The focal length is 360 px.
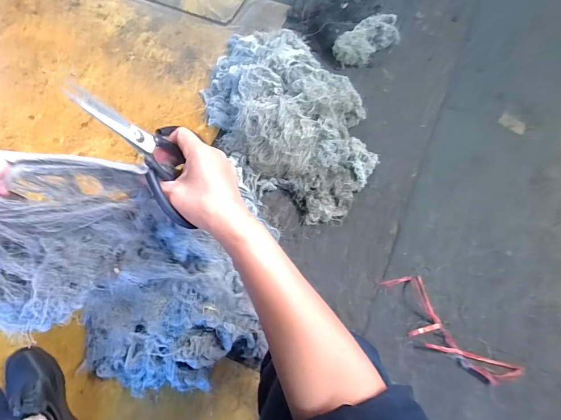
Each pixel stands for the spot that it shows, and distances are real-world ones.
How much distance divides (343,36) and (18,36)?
1089 mm

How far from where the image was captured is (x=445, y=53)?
1.293 m

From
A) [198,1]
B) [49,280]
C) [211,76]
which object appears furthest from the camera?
[198,1]

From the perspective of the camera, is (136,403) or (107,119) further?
(136,403)

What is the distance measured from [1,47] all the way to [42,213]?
119.6cm

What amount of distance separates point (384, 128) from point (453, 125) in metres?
0.235

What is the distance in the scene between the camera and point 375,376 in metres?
0.325

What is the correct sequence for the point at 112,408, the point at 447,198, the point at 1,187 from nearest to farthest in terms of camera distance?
the point at 1,187 → the point at 112,408 → the point at 447,198

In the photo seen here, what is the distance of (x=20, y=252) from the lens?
33.1 centimetres

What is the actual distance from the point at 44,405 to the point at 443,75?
4.681 ft

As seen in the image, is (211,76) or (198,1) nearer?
(211,76)

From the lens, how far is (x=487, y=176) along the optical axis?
108.5 cm

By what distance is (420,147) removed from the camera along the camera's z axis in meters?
1.093

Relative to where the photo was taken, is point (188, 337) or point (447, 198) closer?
point (188, 337)

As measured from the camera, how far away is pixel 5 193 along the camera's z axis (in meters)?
0.285

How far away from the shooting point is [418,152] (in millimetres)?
1077

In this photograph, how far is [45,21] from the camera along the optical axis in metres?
1.197

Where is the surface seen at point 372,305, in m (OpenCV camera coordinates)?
(0.219, 0.228, 0.880)

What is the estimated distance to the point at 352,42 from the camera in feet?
3.945

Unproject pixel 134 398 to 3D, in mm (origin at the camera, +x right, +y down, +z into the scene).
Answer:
(-318, 409, 761)

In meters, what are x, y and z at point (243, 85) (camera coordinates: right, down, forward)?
(-0.104, -0.346, 0.997)

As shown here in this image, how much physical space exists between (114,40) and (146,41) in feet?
0.360
